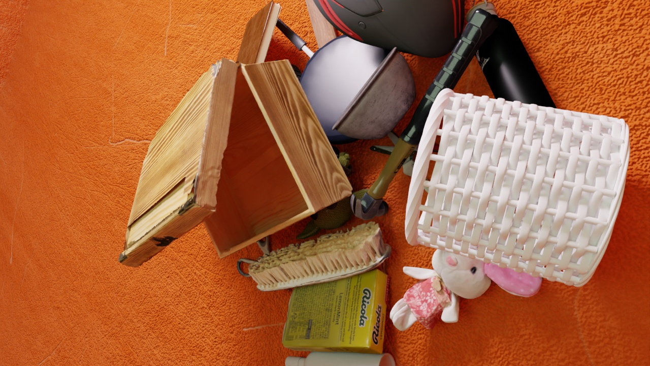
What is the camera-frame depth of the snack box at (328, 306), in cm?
74.8
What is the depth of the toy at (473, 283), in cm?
63.1
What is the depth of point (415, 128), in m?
0.646
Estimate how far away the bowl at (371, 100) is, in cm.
67.0
